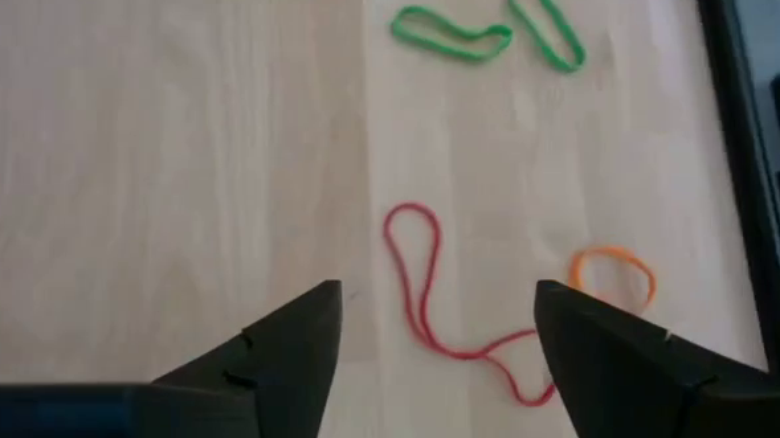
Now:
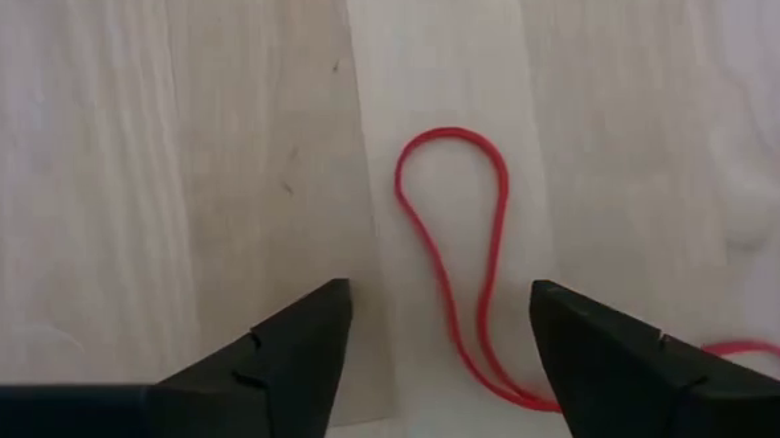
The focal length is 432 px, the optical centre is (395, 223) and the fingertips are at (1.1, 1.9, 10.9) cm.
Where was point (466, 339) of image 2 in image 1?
[415, 318]
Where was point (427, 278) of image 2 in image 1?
[397, 282]
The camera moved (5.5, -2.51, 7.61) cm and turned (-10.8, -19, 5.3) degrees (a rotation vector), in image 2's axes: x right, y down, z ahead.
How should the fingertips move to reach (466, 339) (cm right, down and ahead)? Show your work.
Match in image 1: (415, 318)
Lens distortion: small
Corrected for the turn = (415, 318) rotated by (10.8, 19, -5.3) degrees = (570, 229)
Shift in y = 229 - 339 = -110 px
Pixels from centre = 229 - 223 = 6 px
Depth = (focal length * move down - pixels from centre * move ahead) / shift = (432 * (-2.51) - 6 * 7.61) / (-110) = (-1084.32 - 45.66) / (-110) = -1129.98 / (-110) = 10.3 cm
Right of the camera = (x - centre x) * depth / focal length = (466 - 395) * 10.3 / 432 = 1.7 cm
Down from the camera = (y - centre y) * depth / focal length = (339 - 223) * 10.3 / 432 = 2.8 cm
From the fingertips = (right, down, depth) - fingertips = (1.7, 2.8, 10.3) - (1.1, 1.9, 10.9) = (0.6, 0.9, -0.6) cm
Between the fingers? yes
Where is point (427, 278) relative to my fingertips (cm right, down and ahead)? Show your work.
Match in image 1: (397, 282)
Lens distortion: small
Corrected for the turn = (397, 282) rotated by (10.8, 19, -5.3) degrees = (548, 193)
Shift in x = 548 - 427 = 121 px
Pixels from centre = 548 - 395 = 153 px
Depth = (focal length * move right - pixels from centre * move ahead) / shift = (432 * 5.5 - 153 * 7.61) / 121 = (2376 - 1164.33) / 121 = 1211.67 / 121 = 10.0 cm
Right of the camera = (x - centre x) * depth / focal length = (427 - 395) * 10.0 / 432 = 0.7 cm
Down from the camera = (y - centre y) * depth / focal length = (278 - 223) * 10.0 / 432 = 1.3 cm
From the fingertips = (right, down, depth) - fingertips = (0.7, 1.3, 10.0) - (1.1, 1.9, 10.9) = (-0.4, -0.6, -0.9) cm
Between the fingers? yes
